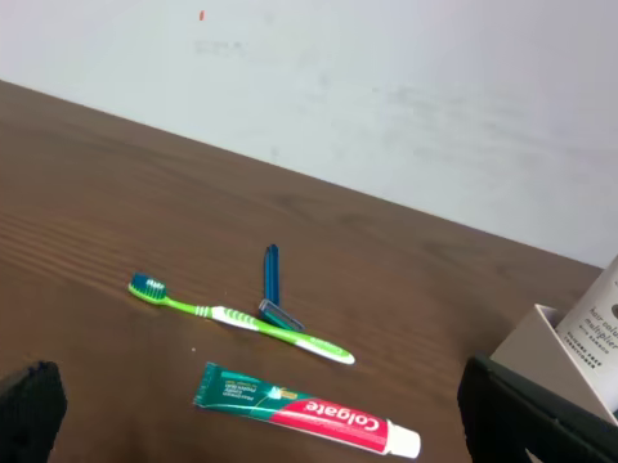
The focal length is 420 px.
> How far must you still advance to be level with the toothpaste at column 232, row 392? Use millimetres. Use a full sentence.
The gripper's remaining advance to be level with the toothpaste at column 232, row 392 is 125 millimetres.
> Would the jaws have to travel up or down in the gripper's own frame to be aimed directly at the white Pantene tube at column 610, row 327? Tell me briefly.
It's down in the gripper's frame.
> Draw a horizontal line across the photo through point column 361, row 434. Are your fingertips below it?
No.
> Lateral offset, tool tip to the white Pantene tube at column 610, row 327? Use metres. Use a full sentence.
I need to move sideways to line up with the white Pantene tube at column 610, row 327, and the move is 0.213 metres right.
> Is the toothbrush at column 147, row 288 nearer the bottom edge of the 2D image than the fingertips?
No.
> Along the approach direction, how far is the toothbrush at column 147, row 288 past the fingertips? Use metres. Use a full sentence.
The forward distance from the fingertips along the gripper's axis to the toothbrush at column 147, row 288 is 0.205 metres.
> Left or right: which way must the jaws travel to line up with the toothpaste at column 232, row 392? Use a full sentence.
To center on the toothpaste at column 232, row 392, the arm must translate left.
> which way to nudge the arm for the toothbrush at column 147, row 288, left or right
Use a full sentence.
For alignment with the toothbrush at column 147, row 288, the direction of travel is left.
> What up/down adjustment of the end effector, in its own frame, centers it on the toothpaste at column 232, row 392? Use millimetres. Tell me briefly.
The gripper should go 138 millimetres down.
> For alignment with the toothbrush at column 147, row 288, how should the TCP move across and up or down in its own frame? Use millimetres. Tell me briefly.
You'd move 81 millimetres left and 112 millimetres down.
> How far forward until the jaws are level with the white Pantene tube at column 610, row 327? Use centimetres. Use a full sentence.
Only counting the approach direction, the white Pantene tube at column 610, row 327 is forward of the fingertip plane by 12.4 centimetres.
